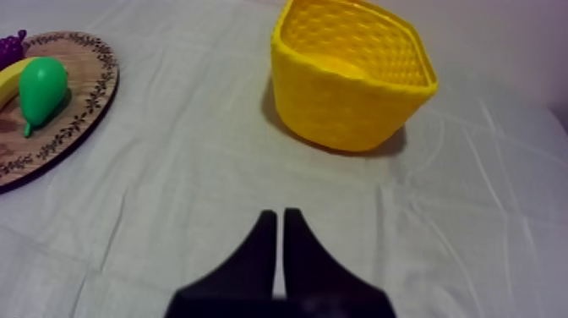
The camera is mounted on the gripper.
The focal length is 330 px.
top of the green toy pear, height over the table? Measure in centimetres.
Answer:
about 5.5 centimetres
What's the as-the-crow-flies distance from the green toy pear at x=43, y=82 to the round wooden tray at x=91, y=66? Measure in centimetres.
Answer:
about 9.6 centimetres
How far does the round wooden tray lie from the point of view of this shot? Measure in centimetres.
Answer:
about 36.4 centimetres
